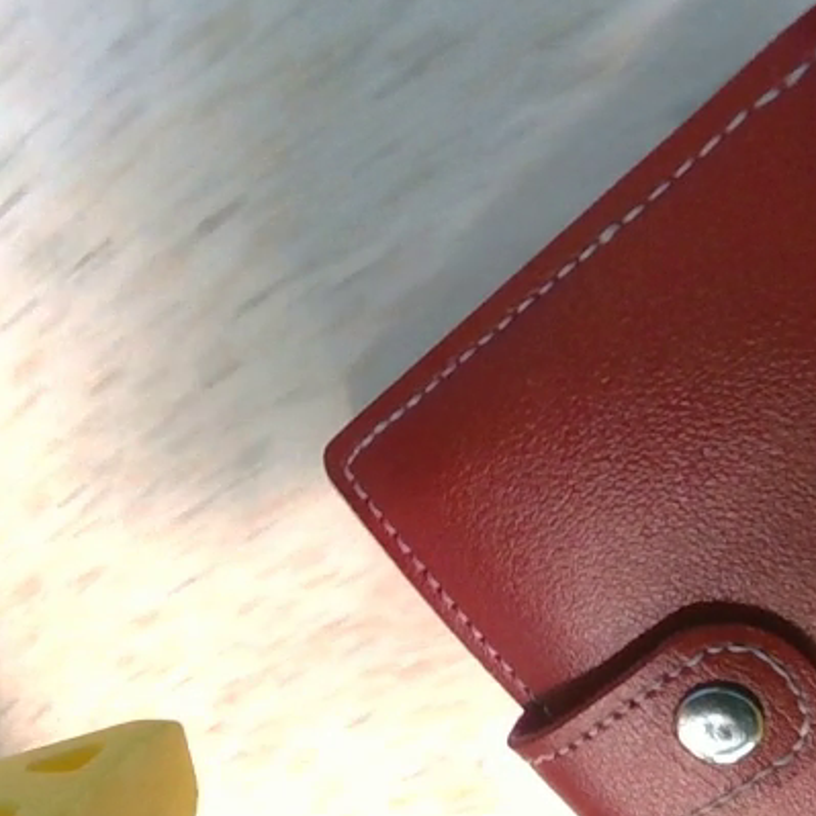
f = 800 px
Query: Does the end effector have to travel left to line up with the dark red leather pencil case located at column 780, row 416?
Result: no
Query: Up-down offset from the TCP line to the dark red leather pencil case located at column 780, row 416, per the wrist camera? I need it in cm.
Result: up by 4.0 cm
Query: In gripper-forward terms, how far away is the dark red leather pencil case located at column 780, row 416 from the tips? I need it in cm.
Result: 0.7 cm
